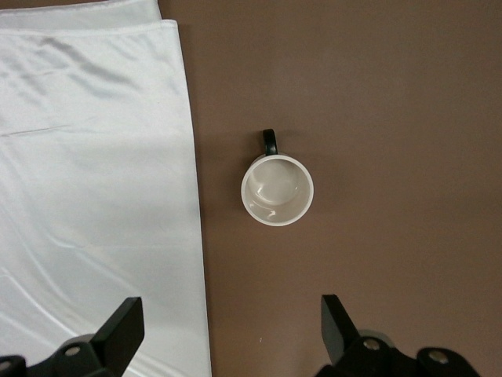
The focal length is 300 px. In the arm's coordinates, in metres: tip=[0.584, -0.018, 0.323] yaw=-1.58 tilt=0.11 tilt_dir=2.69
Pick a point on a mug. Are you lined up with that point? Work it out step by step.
Mug: at (277, 189)
Spot straight below the gripper: (252, 185)
Error right in the picture ≈ 0.038 m
Error up in the picture ≈ -0.009 m
Picture right, in the arm's axes = (cos(yaw), sin(yaw)) = (cos(-1.58), sin(-1.58)) = (-0.009, -1.000)
Picture up, in the arm's axes = (-sin(yaw), cos(yaw)) = (1.000, -0.009)
Move = error right × picture right + error up × picture up = 0.038 × (-0.009, -1.000) + (-0.009) × (1.000, -0.009) = (-0.009, -0.038) m
Target = tip + move = (0.584, -0.018) + (-0.009, -0.038) = (0.575, -0.056) m
Length of the move = √((-0.009)² + (-0.038)²) = 0.039 m
Lined up (within 0.02 m)? 0.039 ≥ 0.02, so no
